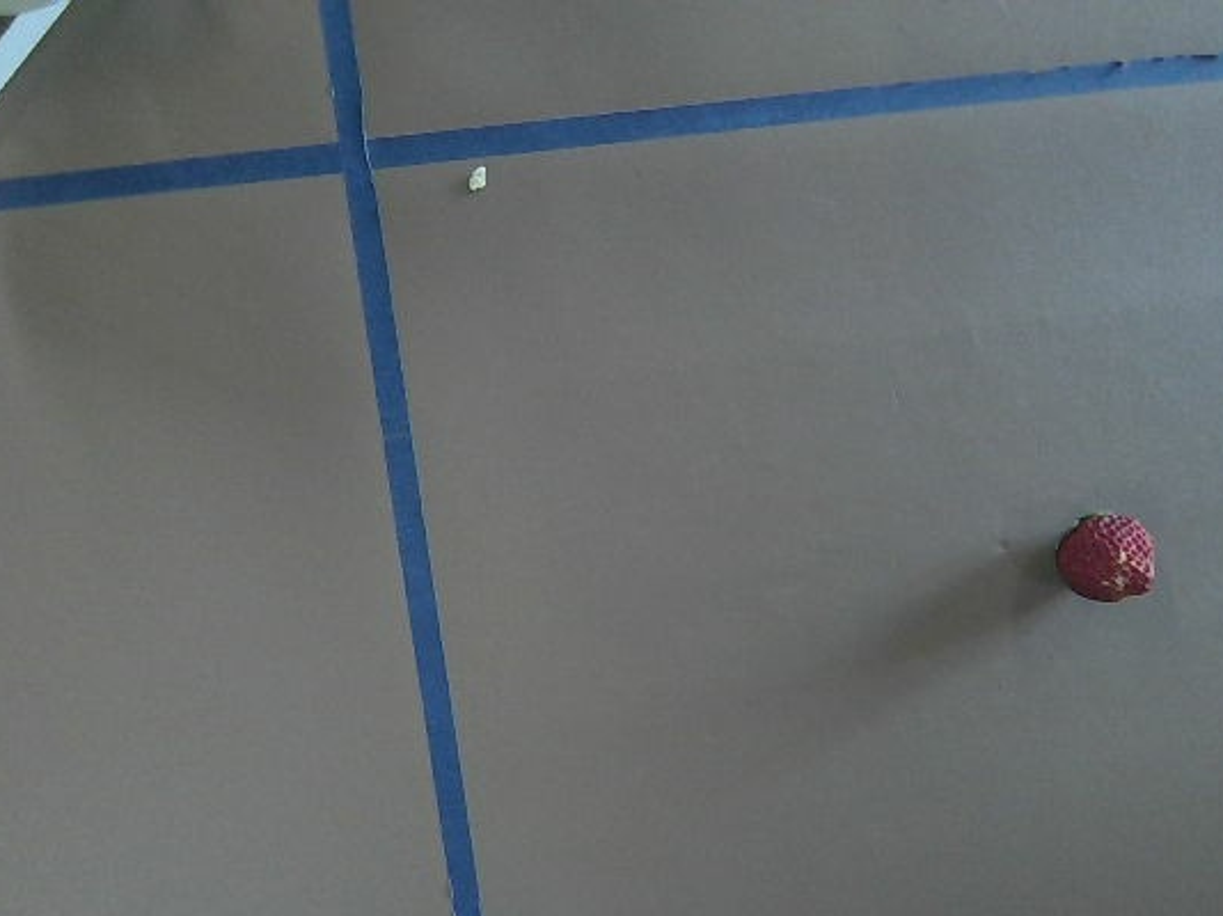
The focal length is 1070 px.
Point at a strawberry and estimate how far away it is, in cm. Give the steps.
Location: (1107, 555)
Opposite edges: (1105, 514), (1105, 601)
Size in the image = 601 - 514 = 87 px
Actual size: about 3.0 cm
Distance from the camera = focal length * actual size / size in the image = 1070 * 3.0 / 87 = 36.9 cm
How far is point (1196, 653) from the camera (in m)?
0.390
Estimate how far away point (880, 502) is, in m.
0.375
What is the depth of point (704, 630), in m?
0.374
